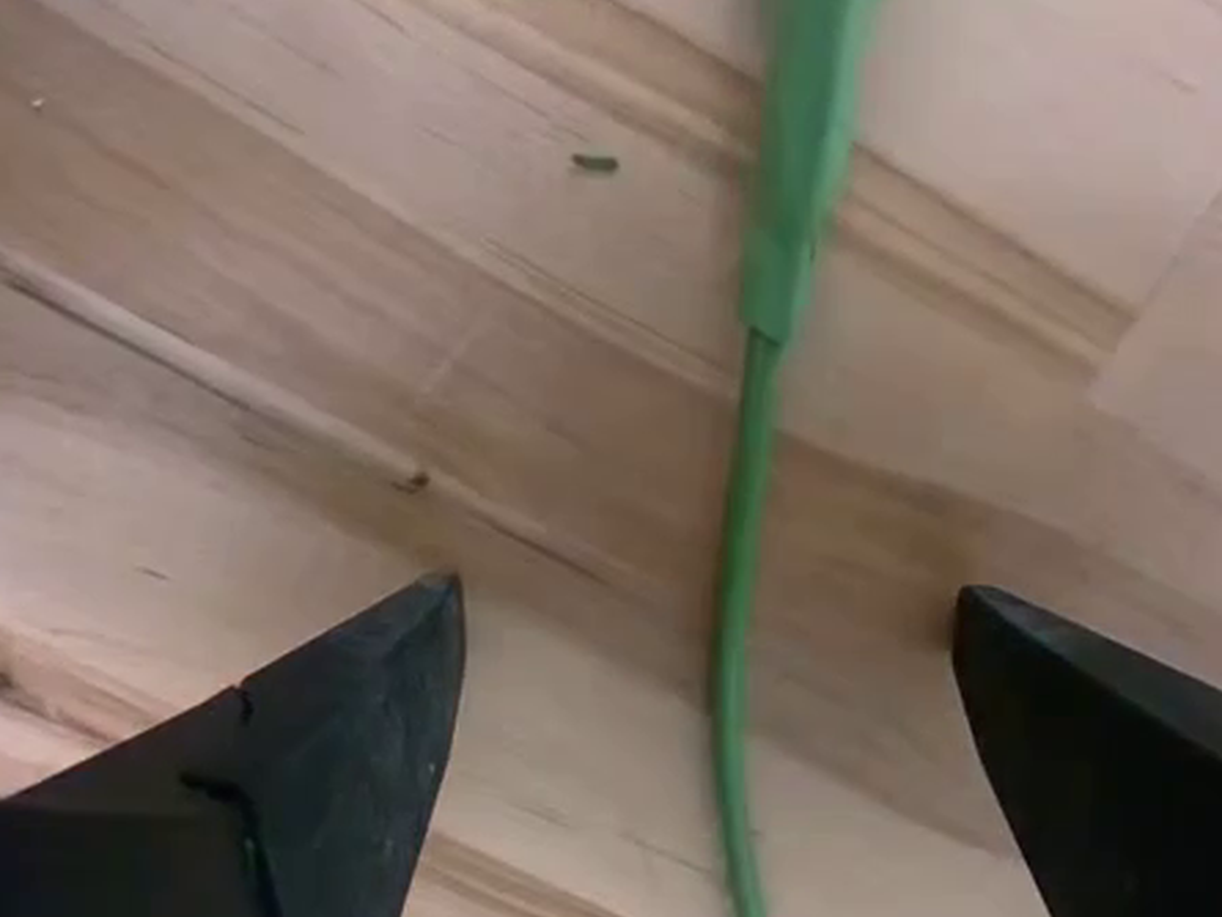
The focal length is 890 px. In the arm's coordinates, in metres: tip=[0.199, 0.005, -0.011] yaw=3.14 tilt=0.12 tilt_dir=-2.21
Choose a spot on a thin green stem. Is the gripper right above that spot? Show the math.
Thin green stem: pixel (742, 523)
Spot straight below the gripper: (720, 621)
Gap right in the picture ≈ 0.002 m
Gap up in the picture ≈ 0.013 m
Picture right, in the arm's axes = (cos(yaw), sin(yaw)) = (cos(3.14), sin(3.14)) = (-1.000, 0.002)
Picture up, in the arm's axes = (-sin(yaw), cos(yaw)) = (-0.002, -1.000)
Move = gap right × picture right + gap up × picture up = 0.002 × (-1.000, 0.002) + 0.013 × (-0.002, -1.000) = (-0.002, -0.013) m
New position = tip + move = (0.199, 0.005) + (-0.002, -0.013) = (0.197, -0.008) m
Distance to move = √((-0.002)² + (-0.013)²) = 0.013 m
Lined up (within 0.02 m)? 0.013 < 0.02, so yes
